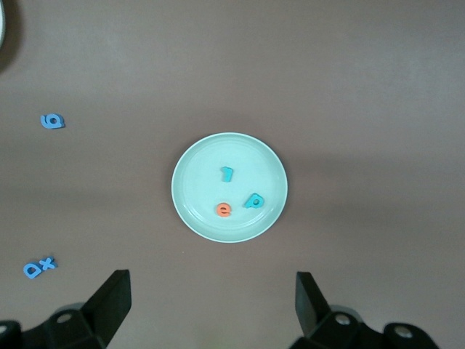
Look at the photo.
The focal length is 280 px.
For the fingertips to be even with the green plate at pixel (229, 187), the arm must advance 0.341 metres.
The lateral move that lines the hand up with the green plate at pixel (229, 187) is 0.005 metres right.
